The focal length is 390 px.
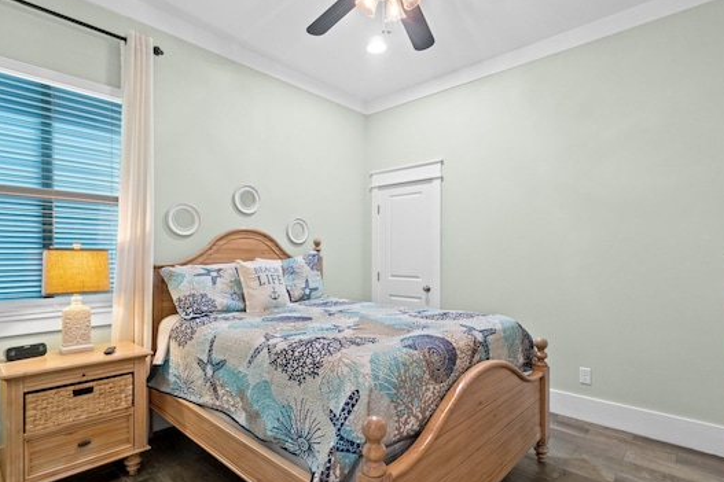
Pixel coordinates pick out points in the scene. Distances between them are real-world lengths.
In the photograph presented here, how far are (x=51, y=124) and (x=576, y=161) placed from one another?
11.7 feet

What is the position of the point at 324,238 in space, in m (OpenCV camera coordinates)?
(-0.38, -0.02, 4.10)

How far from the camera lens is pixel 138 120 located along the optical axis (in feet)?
8.68

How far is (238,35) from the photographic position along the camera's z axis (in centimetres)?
323

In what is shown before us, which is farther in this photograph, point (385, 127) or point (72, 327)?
point (385, 127)

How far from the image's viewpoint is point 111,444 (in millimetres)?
2129

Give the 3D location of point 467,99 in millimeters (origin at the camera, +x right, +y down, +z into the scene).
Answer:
(985, -1304, 3653)

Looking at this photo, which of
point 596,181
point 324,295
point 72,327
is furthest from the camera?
point 324,295

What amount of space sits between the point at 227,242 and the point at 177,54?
4.78 ft

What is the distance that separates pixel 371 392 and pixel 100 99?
263 cm

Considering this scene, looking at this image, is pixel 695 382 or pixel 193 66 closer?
pixel 695 382

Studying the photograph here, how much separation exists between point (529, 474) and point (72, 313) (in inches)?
107

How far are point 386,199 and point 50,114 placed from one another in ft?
9.43

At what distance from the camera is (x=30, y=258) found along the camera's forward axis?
2.34 m

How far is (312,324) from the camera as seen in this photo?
2.19 meters

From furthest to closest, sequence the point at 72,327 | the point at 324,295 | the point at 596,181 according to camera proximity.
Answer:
the point at 324,295 > the point at 596,181 > the point at 72,327

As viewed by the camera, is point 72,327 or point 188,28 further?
point 188,28

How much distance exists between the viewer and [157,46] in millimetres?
2922

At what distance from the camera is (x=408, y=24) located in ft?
7.56

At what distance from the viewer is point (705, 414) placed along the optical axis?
241cm

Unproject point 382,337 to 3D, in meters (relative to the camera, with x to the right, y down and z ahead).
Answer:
(0.10, 0.46, 1.84)

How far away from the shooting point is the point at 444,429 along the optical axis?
58.1 inches

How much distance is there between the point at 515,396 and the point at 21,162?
121 inches
